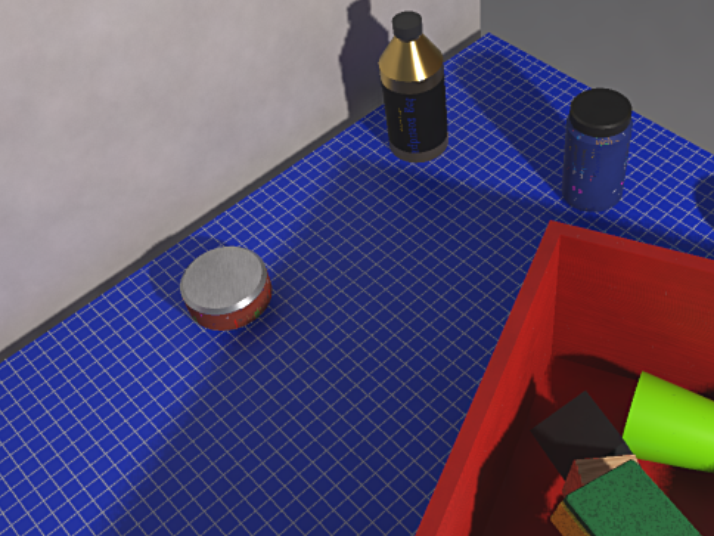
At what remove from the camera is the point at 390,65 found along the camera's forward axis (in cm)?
91.2

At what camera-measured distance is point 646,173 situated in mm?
940

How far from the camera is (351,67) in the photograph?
1033mm

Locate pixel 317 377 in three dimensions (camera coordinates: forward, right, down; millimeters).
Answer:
(830, -36, 101)

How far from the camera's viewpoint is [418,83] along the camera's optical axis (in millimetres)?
909

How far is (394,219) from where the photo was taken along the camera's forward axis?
94.4cm

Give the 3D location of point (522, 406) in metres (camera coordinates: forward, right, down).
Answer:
(0.731, 0.137, 0.115)

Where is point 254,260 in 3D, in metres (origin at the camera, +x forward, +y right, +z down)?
(0.885, -0.100, -0.007)

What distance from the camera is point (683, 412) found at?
0.681 metres

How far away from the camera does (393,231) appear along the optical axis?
0.934m

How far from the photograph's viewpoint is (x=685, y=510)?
70.0 centimetres

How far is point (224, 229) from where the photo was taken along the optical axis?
96.5 centimetres
